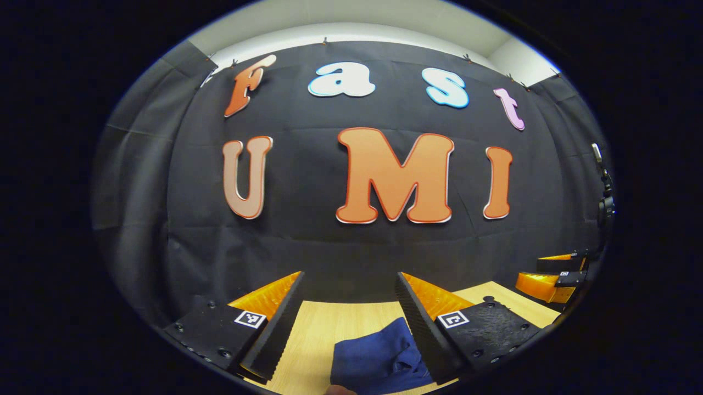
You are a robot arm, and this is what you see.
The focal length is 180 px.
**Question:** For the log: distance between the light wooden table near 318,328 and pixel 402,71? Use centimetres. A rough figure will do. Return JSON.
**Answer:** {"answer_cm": 88}

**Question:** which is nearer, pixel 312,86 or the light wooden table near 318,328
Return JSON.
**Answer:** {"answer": "light wooden table near 318,328"}

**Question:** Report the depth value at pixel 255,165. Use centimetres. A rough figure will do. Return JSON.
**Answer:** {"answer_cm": 45}

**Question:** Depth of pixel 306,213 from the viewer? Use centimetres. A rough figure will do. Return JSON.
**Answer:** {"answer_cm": 48}

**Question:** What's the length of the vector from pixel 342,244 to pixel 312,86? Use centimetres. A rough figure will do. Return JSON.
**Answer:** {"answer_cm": 55}

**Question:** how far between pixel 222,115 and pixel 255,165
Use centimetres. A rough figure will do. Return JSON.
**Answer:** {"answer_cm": 29}

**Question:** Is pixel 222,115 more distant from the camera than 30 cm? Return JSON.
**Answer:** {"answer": true}

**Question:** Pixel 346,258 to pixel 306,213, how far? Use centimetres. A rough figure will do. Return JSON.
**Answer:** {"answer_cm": 19}

